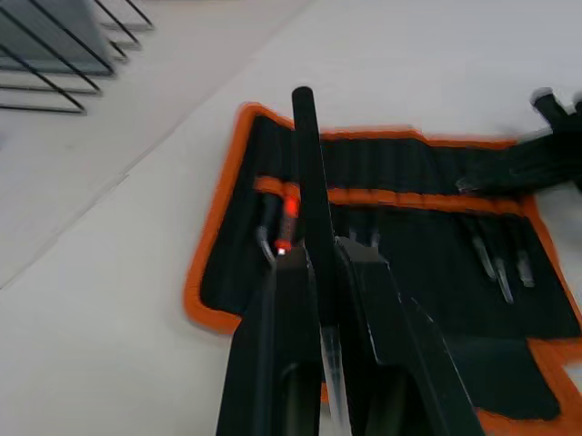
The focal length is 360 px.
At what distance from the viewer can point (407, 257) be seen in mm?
215

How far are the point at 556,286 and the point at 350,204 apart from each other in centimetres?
12.7

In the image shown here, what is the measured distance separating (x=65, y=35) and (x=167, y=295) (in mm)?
264

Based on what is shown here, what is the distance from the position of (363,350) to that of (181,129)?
0.286 m

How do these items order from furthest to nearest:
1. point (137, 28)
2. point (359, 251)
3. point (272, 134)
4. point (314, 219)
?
point (137, 28) > point (272, 134) > point (314, 219) > point (359, 251)

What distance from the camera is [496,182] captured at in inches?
9.02

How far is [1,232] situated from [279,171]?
7.86 inches

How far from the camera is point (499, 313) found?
0.192 meters

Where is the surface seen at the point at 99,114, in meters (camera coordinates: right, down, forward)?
(-0.178, -0.094, 0.328)

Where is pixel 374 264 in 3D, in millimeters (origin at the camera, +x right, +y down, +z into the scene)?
(17, 10, 75)

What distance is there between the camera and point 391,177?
252 mm

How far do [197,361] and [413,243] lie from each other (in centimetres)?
14.1

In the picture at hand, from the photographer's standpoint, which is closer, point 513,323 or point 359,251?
point 359,251

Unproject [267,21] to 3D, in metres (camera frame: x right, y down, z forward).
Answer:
(-0.029, -0.240, 0.436)

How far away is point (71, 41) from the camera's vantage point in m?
0.315

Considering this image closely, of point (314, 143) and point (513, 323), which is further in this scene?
point (513, 323)

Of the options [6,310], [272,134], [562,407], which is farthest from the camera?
[272,134]

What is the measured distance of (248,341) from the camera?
0.063 meters

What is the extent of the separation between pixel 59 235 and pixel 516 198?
310mm

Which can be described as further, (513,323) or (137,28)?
(137,28)

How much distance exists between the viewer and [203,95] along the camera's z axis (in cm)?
33.8

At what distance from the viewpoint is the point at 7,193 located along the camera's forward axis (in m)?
0.272

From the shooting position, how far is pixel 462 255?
0.215m
